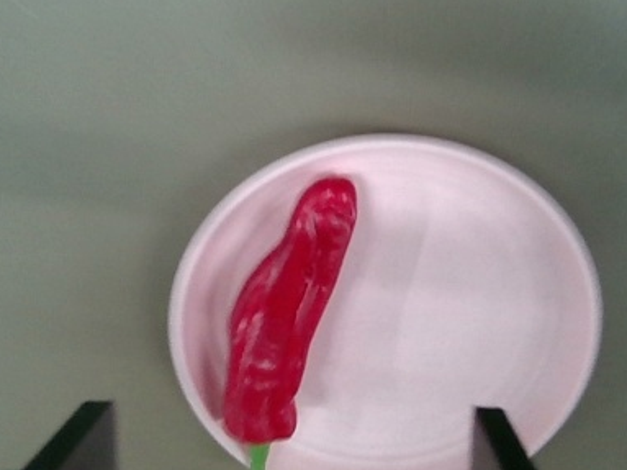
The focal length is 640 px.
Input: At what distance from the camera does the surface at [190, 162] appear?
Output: 0.30 metres.
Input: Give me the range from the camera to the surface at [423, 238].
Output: 0.29 metres.
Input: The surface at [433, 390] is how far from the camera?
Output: 0.32 metres.
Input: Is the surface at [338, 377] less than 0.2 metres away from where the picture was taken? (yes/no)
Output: No.
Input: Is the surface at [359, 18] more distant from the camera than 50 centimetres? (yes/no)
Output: No.
